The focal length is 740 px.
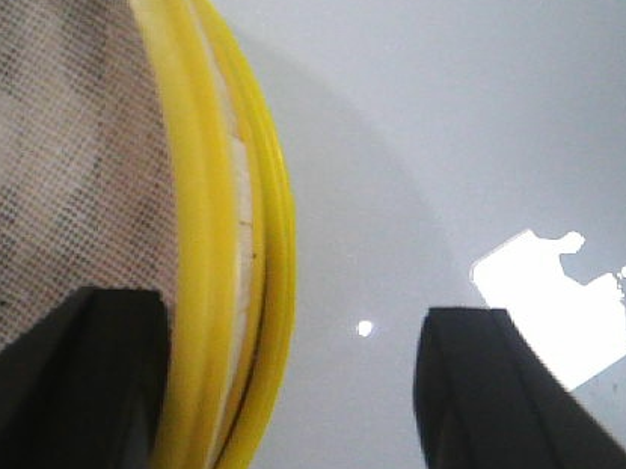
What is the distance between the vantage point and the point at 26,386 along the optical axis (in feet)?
0.25

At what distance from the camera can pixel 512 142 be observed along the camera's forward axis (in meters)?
0.24

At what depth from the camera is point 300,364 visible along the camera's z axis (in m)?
0.24

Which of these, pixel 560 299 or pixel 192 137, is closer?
pixel 192 137

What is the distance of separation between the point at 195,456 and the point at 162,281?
0.04 meters

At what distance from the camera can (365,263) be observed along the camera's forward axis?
9.54 inches

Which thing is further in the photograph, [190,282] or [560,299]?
[560,299]

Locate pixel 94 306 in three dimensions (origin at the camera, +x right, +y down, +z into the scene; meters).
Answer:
(-0.029, 0.009, 0.097)

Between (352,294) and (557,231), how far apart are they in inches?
2.79

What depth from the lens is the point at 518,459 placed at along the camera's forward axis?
0.266ft

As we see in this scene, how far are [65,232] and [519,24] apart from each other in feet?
0.55

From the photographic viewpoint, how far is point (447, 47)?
0.785ft

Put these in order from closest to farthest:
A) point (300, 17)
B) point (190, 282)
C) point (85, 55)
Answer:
1. point (190, 282)
2. point (85, 55)
3. point (300, 17)

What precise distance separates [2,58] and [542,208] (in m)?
0.17

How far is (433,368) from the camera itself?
103 millimetres

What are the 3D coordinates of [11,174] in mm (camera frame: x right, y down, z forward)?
(-58, -12, 142)

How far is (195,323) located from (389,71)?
6.39 inches

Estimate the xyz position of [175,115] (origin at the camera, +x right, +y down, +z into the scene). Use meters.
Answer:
(-0.018, -0.016, 0.097)

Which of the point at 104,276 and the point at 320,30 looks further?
the point at 320,30

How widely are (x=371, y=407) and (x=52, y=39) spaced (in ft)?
0.52

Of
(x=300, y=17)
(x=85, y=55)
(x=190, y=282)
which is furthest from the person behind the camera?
(x=300, y=17)

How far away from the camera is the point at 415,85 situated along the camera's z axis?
9.43 inches

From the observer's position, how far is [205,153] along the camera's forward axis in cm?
9.6
